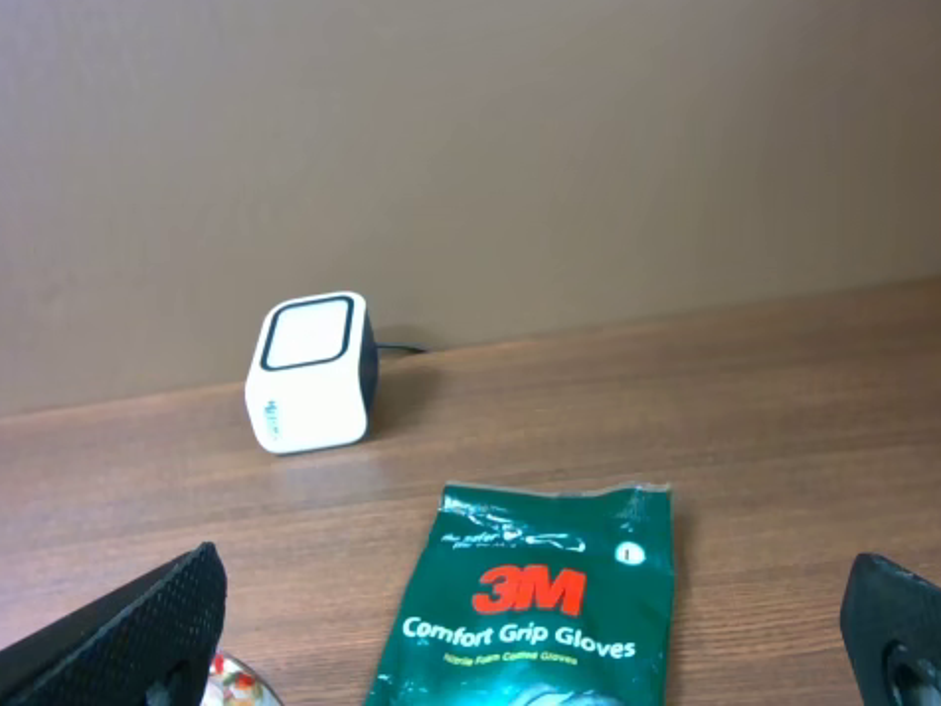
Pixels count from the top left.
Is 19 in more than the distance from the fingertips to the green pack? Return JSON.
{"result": true}
